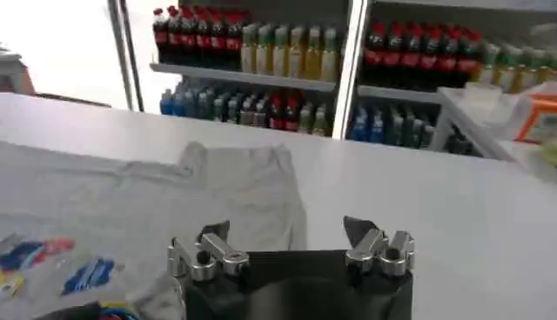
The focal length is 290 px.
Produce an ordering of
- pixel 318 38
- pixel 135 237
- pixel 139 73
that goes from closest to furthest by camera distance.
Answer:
pixel 135 237, pixel 318 38, pixel 139 73

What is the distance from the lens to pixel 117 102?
2.291m

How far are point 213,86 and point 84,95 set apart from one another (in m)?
1.482

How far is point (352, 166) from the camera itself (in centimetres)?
48.2

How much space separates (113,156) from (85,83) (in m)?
2.311

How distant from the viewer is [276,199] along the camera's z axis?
0.391 metres

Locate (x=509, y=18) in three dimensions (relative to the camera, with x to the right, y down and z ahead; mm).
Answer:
(1036, -667, 1297)

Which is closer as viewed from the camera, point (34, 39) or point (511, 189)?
point (511, 189)

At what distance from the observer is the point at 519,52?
1.074m

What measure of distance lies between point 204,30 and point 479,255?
1316mm

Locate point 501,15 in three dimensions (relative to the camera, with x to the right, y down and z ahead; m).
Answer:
(0.999, -0.682, 1.296)

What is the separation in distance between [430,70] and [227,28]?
87.6 centimetres

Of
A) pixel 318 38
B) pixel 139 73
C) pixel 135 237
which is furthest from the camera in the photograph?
pixel 139 73

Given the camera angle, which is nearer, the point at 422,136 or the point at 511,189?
the point at 511,189

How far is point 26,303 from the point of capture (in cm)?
24.4

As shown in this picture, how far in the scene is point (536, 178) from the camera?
49.0cm

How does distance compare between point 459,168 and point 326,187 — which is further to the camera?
point 459,168

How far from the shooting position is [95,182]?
0.400 metres

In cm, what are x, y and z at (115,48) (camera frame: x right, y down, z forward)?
(-120.9, -85.1, 207.4)

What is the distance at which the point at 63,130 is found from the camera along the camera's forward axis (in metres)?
0.536

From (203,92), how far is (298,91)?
19.09 inches

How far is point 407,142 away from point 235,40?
88.9 centimetres

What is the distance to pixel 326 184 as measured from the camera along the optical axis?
0.432m
